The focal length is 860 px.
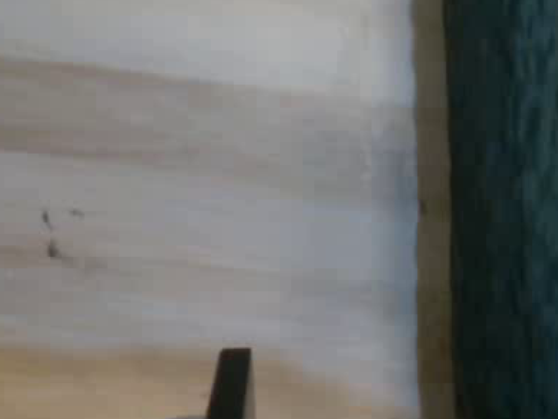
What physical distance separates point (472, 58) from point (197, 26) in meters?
0.077

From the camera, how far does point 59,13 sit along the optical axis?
0.234 m

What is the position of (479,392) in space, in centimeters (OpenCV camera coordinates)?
(4.3, 3.9, 18.6)

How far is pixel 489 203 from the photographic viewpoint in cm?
19.2

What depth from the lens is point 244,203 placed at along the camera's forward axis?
0.749ft

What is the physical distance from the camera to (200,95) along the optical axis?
23.3 cm

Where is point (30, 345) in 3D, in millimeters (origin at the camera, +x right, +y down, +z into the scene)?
(-62, 34, 216)

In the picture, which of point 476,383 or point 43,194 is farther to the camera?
point 43,194

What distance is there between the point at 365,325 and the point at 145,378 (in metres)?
0.058

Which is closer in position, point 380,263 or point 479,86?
point 479,86

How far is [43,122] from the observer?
22.8 cm

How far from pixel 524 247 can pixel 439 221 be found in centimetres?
4.7

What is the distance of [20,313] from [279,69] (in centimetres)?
9.3

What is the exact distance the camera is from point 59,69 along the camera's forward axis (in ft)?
0.758

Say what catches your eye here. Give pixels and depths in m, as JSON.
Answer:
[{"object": "cucumber", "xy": [527, 192], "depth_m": 0.188}]

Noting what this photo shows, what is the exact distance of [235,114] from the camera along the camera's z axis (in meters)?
0.233

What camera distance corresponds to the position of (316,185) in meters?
0.231
